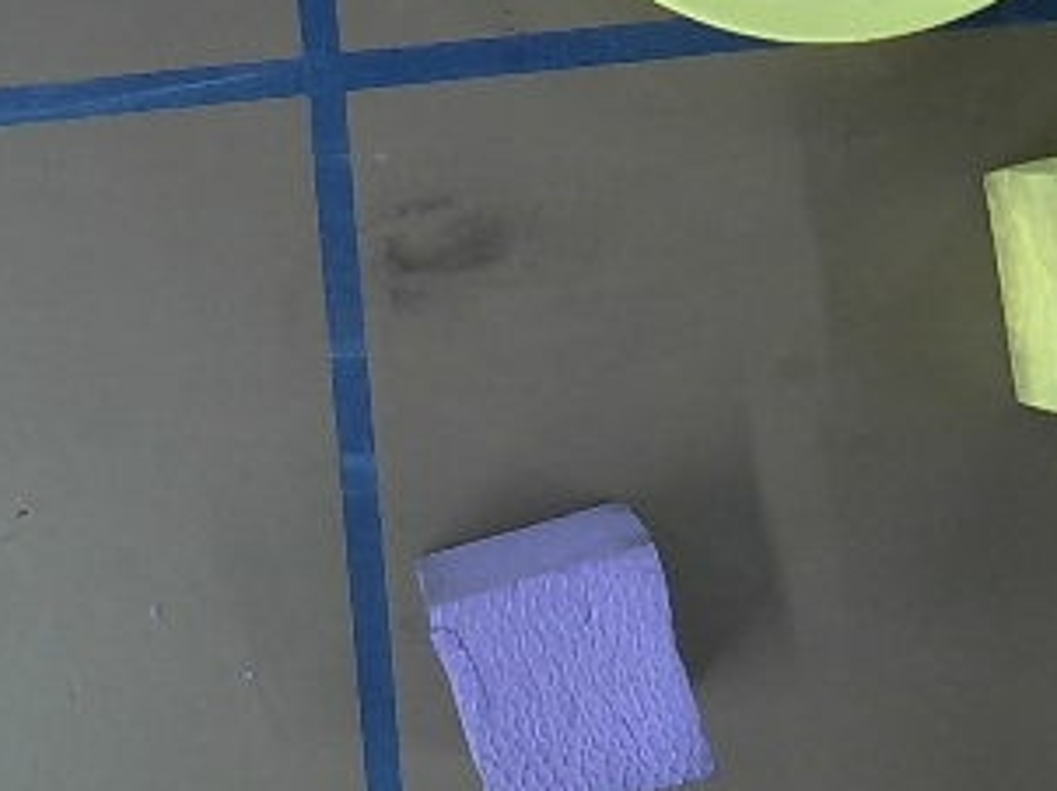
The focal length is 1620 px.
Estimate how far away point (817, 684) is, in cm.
44.1
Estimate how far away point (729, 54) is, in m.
0.417
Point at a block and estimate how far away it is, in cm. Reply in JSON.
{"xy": [547, 617], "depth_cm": 37.6}
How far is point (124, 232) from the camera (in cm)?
42.9
